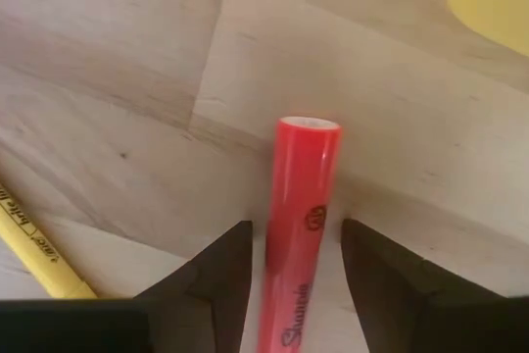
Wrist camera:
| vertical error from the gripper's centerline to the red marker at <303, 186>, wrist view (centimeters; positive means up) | 2.3 |
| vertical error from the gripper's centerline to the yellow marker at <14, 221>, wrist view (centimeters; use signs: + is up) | 0.5 |
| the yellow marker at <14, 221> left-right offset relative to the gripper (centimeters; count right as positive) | -9.8 |
